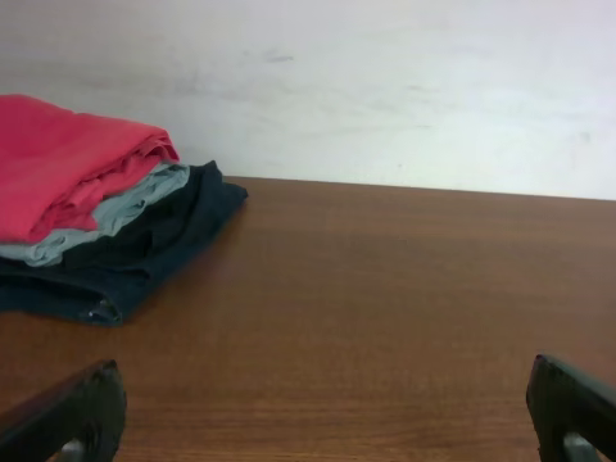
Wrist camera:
Taken left-right from the claw, the pale grey garment near column 121, row 207 is located 20.2 centimetres left.
The lateral shift required before the jaws line up with the wrinkled cloth near column 93, row 290 is 19.1 centimetres left.
Ignoring sideways offset, the wrinkled cloth near column 93, row 290 is ahead of the fingertips along the gripper's axis by 20.8 centimetres.
